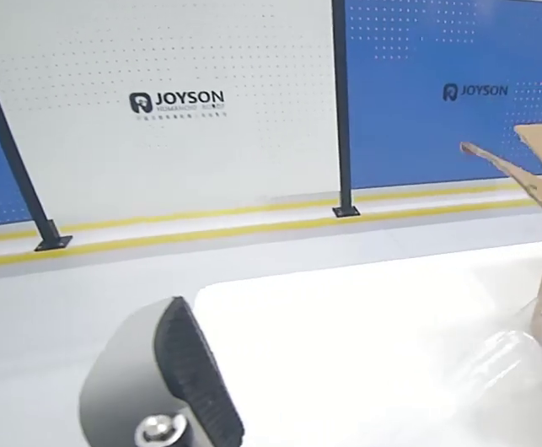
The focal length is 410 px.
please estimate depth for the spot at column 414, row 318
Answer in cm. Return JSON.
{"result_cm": 43.3}
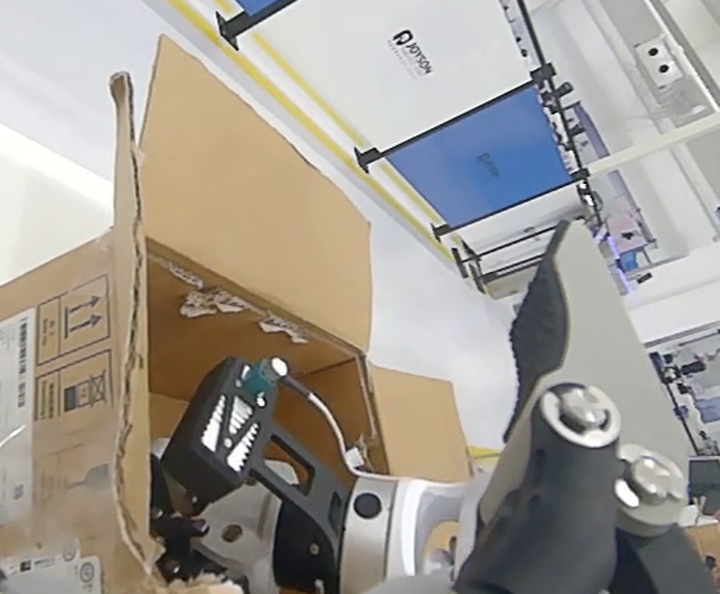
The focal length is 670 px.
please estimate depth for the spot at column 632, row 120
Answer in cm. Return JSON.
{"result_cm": 782.9}
